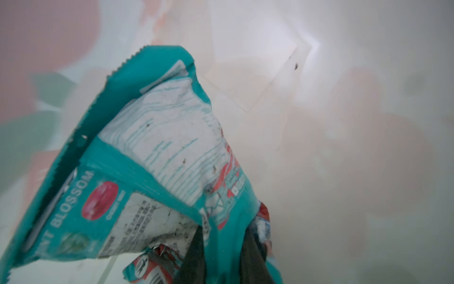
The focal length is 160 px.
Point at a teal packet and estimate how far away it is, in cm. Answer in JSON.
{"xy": [145, 154], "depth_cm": 6.6}
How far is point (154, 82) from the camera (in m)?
0.07
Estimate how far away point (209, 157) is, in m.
0.08
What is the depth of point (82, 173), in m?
0.06
